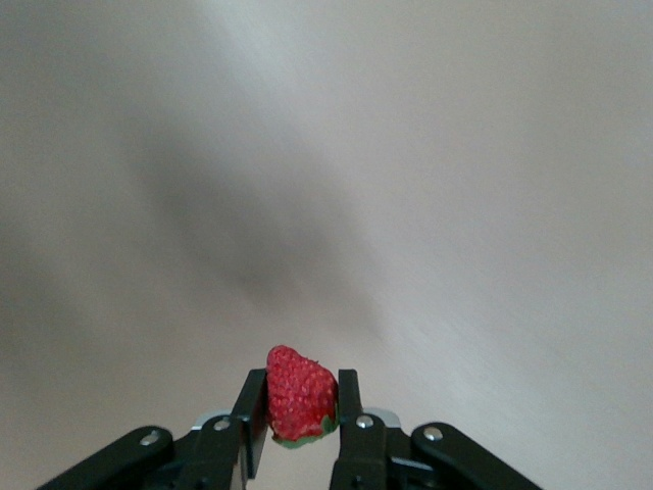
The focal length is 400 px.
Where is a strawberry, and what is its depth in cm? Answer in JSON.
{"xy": [299, 397], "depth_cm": 13.4}
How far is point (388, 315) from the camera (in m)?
0.252
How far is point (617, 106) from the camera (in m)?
0.249
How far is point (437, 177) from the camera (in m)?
0.254
